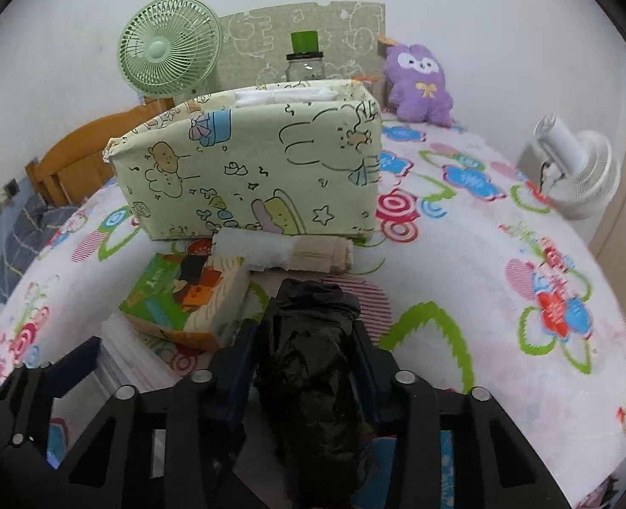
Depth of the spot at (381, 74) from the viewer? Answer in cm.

49.8

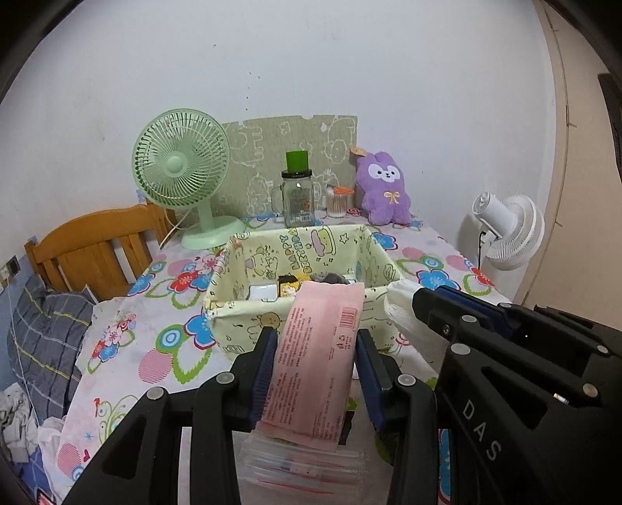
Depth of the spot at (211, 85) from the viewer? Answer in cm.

45.4

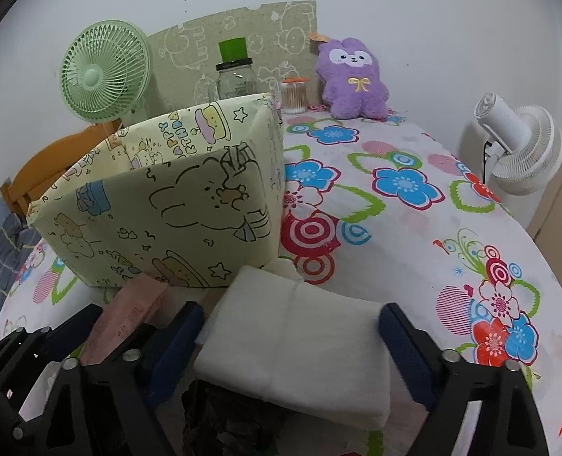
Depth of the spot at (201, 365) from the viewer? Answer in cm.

8.2

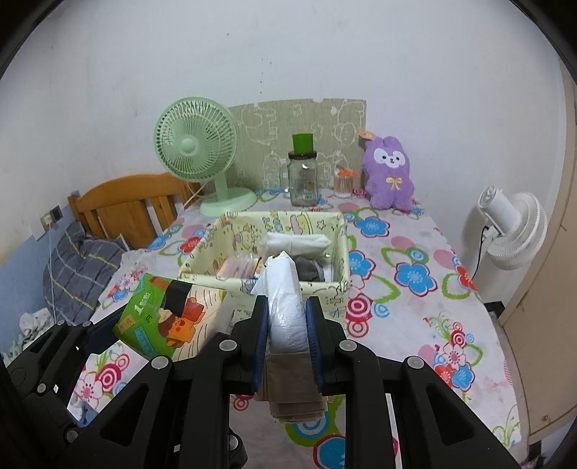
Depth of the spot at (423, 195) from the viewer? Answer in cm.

63.4

